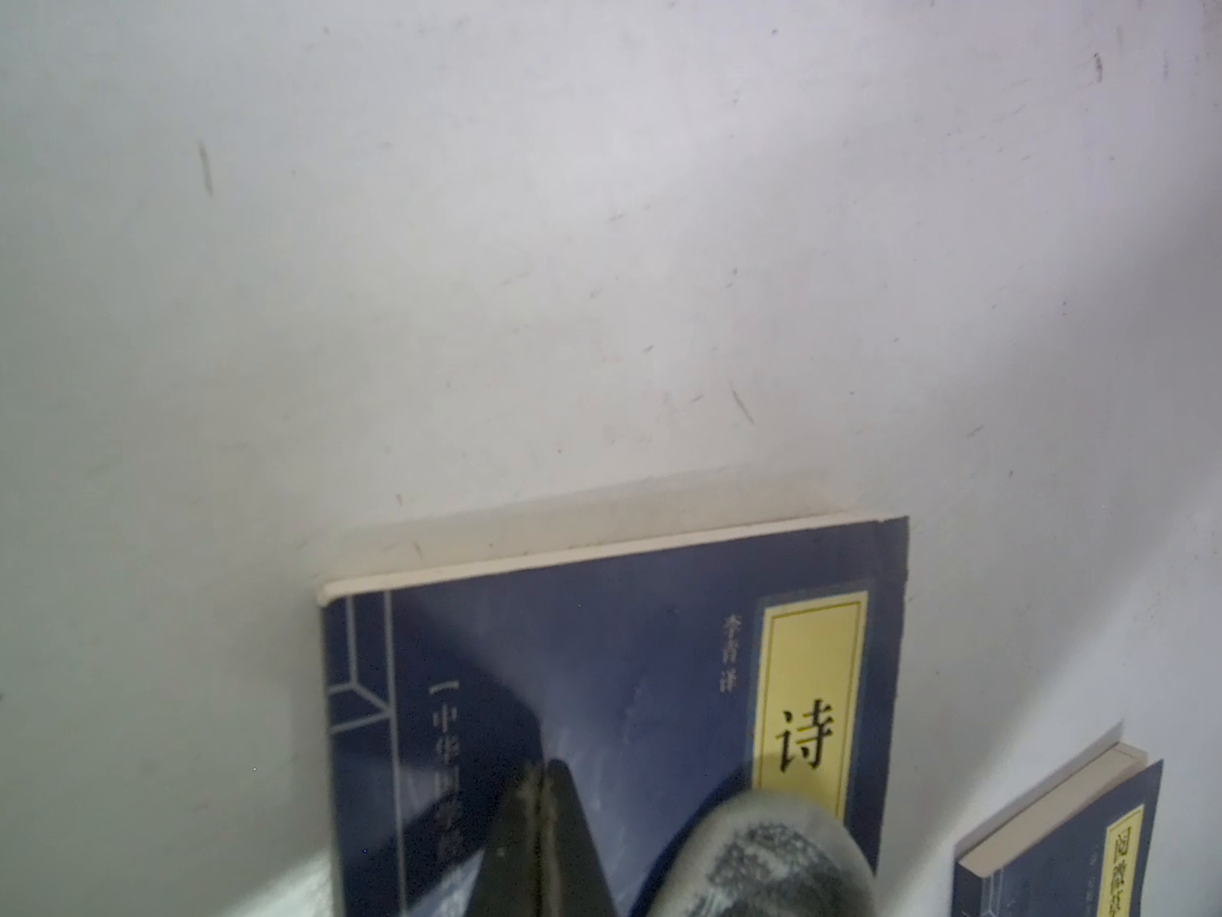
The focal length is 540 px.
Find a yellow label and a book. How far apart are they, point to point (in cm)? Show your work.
Yellow label: pixel (812, 633), depth ~ 11.6 cm
Book: pixel (688, 663), depth ~ 10.3 cm
Gap in the image plane ~ 3.0 cm
Depth gap = 11.6 - 10.3 = 1.3 cm
Total distance = sqrt(gap in the image plane**2 + depth gap**2) = sqrt(3.0**2 + 1.3**2) = 3.3 cm
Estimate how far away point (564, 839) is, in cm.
7.4
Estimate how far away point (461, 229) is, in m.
0.081
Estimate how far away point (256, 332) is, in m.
0.071
